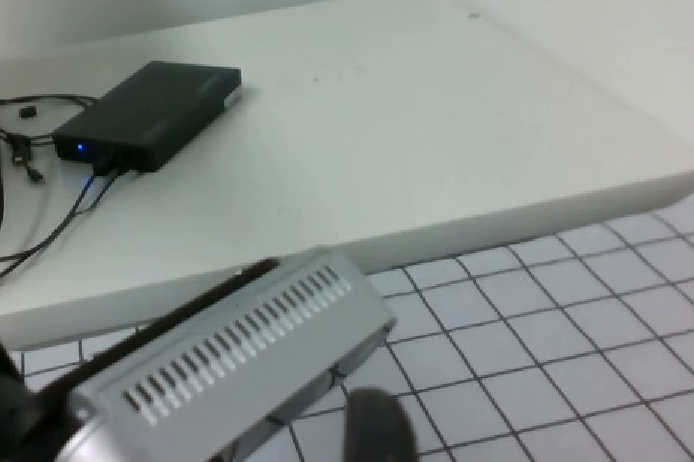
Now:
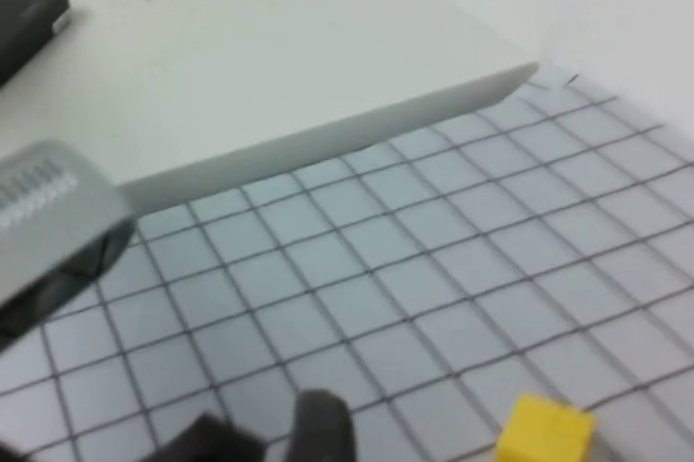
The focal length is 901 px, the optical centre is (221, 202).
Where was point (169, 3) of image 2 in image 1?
[335, 85]
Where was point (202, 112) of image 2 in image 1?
[367, 192]
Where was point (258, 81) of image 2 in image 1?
[422, 165]
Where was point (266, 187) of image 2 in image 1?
[431, 270]
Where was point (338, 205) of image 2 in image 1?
[506, 295]
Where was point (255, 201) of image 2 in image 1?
[418, 283]
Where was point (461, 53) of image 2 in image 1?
[635, 151]
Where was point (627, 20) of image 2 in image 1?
out of view
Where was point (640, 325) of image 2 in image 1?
out of view
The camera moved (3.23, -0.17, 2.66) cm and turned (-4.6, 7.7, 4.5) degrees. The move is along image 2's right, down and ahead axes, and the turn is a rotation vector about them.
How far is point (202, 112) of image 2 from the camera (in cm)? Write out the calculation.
Same point in image 1: (367, 192)
Lens distortion: small
Without the rotation = (367, 192) rotated by (4.6, -7.7, -4.5) degrees = (241, 113)
Disparity in x = 241 − 202 = 39 px
Pixels from centre = 241 − 221 = 20 px
Depth = (focal length × move right − pixels from centre × move ahead) ÷ disparity = (901 × 3.23 − 20 × 2.66) ÷ 39 = (2910.23 − 53.2) ÷ 39 = 2857.03 ÷ 39 = 73.3 cm
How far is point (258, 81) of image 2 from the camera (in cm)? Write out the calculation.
Same point in image 1: (422, 165)
Lens distortion: small
Without the rotation = (422, 165) rotated by (4.6, -7.7, -4.5) degrees = (293, 83)
Disparity in x = 293 − 258 = 35 px
Pixels from centre = 293 − 221 = 72 px
Depth = (focal length × move right − pixels from centre × move ahead) ÷ disparity = (901 × 3.23 − 72 × 2.66) ÷ 35 = (2910.23 − 191.52) ÷ 35 = 2718.71 ÷ 35 = 77.7 cm
